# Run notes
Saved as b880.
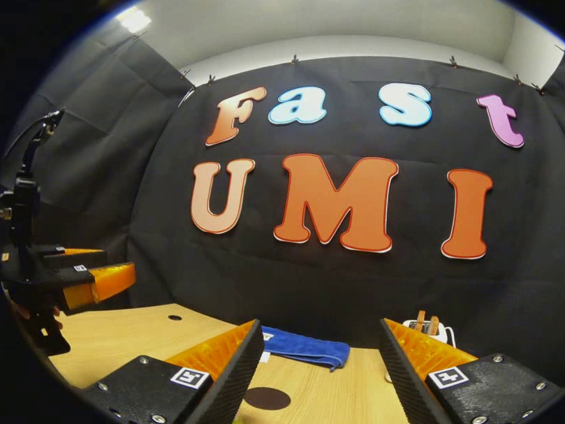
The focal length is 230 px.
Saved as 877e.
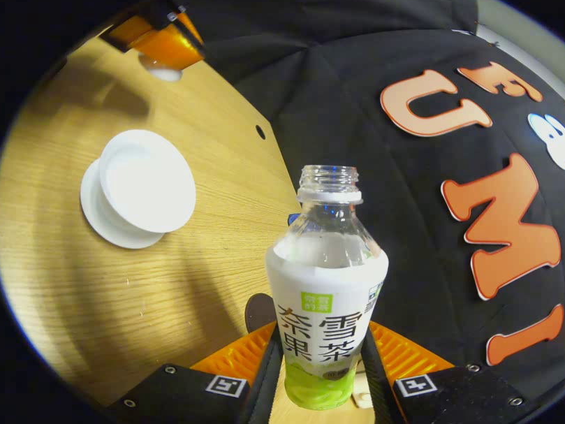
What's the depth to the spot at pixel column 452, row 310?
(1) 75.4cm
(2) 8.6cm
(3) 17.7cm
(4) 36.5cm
(4) 36.5cm
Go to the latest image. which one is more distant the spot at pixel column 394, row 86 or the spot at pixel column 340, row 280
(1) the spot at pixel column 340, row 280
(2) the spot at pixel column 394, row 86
(2) the spot at pixel column 394, row 86
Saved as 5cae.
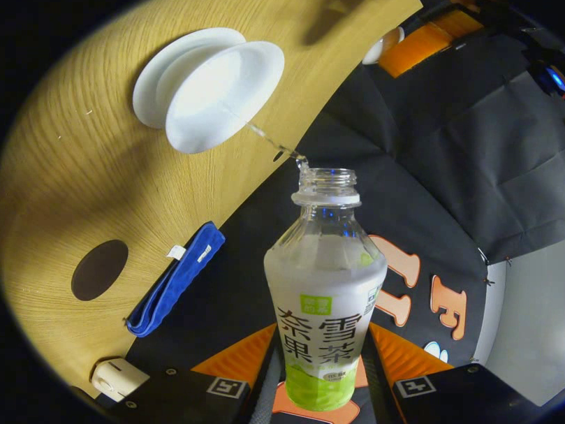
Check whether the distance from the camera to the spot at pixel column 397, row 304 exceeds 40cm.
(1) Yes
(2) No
(1) Yes
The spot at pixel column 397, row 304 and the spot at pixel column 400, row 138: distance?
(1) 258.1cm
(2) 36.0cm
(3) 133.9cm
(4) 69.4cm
(4) 69.4cm
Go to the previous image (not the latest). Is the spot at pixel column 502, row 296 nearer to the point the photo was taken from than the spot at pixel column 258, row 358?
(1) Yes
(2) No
(2) No
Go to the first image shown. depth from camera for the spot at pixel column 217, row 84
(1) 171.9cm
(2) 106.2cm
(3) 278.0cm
(2) 106.2cm
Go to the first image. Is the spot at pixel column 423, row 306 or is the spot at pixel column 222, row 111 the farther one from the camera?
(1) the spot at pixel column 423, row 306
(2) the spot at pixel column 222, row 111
(2) the spot at pixel column 222, row 111
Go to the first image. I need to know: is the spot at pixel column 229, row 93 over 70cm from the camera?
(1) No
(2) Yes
(2) Yes
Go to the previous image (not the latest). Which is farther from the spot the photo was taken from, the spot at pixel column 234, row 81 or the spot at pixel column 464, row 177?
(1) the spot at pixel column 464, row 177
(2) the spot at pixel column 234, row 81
(2) the spot at pixel column 234, row 81
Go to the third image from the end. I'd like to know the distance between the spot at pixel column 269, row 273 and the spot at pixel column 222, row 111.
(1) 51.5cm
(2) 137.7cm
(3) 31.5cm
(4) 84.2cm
(4) 84.2cm
